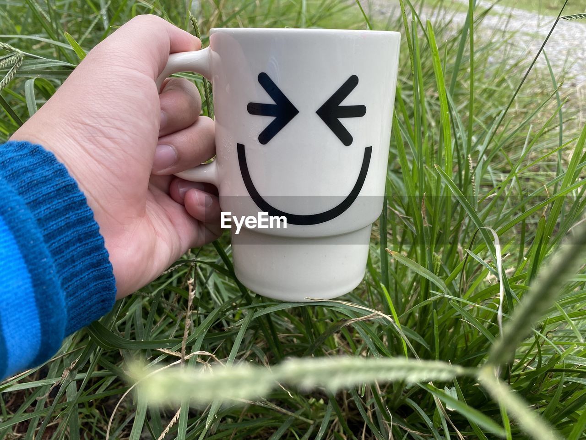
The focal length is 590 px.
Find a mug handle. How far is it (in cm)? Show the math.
Position in the image: (204, 69)
Edges: (186, 52), (203, 182)
Apparent span = sqrt((203 - 186)^2 + (182 - 52)^2) = 131 px
Physical span ≈ 6.1 cm
Depth = focal length * physical span / apparent span = 590 * 6.1 / 131 = 27.5 cm
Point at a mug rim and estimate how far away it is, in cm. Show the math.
Position in the image: (301, 31)
Edges: (209, 29), (399, 33)
Apparent span = sqrt((399 - 209)^2 + (33 - 29)^2) = 190 px
Physical span ≈ 7.4 cm
Depth = focal length * physical span / apparent span = 590 * 7.4 / 190 = 23.0 cm
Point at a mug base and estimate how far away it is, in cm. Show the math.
Position in the image: (301, 263)
Edges: (234, 264), (365, 263)
Apparent span = sqrt((365 - 234)^2 + (264 - 263)^2) = 131 px
Physical span ≈ 6.0 cm
Depth = focal length * physical span / apparent span = 590 * 6.0 / 131 = 27.0 cm
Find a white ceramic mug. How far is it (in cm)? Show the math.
Position in the image: (298, 150)
Edges: (291, 30), (307, 298)
Apparent span = sqrt((307 - 291)^2 + (298 - 30)^2) = 268 px
Physical span ≈ 11.3 cm
Depth = focal length * physical span / apparent span = 590 * 11.3 / 268 = 24.9 cm
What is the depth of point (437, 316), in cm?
27.7
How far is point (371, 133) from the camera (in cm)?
25.3
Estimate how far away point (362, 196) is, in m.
0.261
